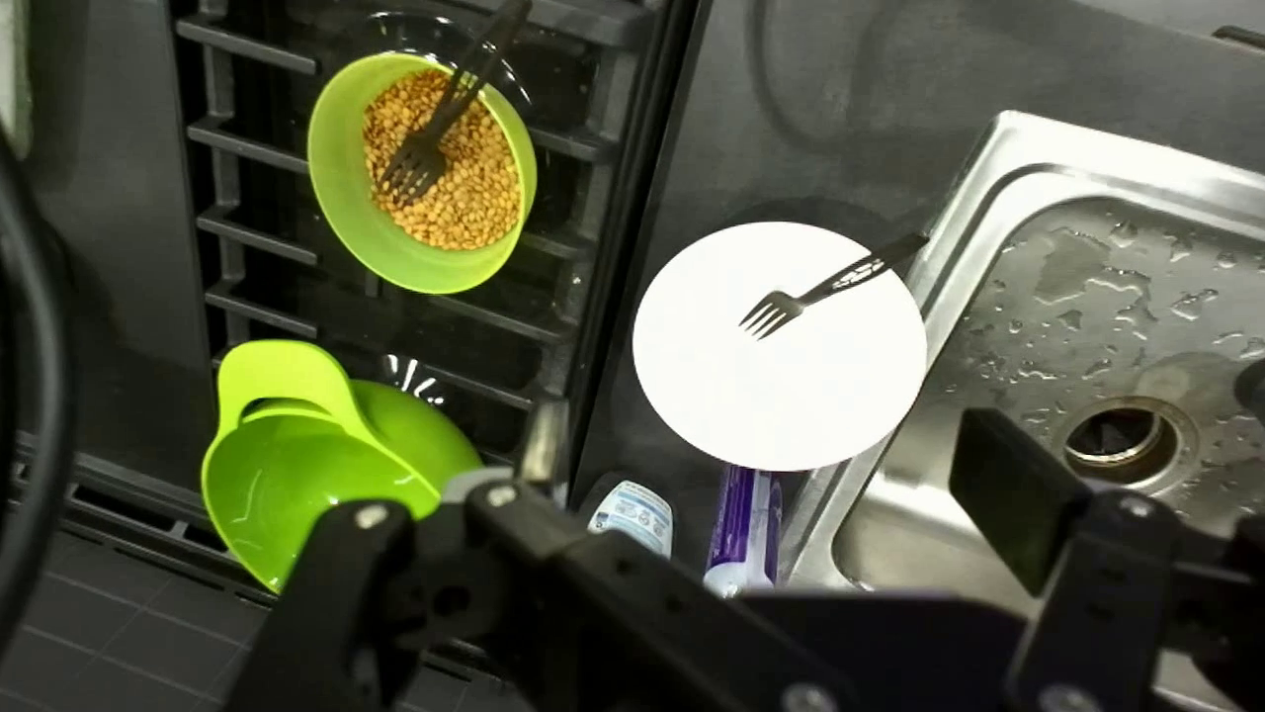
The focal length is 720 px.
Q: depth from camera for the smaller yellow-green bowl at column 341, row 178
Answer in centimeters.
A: approximately 39.0 centimeters
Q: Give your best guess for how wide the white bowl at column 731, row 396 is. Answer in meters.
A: approximately 0.180 meters
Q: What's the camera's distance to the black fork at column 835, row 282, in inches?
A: approximately 16.9 inches
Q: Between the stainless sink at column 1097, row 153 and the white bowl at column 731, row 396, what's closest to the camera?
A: the stainless sink
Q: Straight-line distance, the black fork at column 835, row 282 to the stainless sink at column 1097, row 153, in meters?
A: approximately 0.163 meters
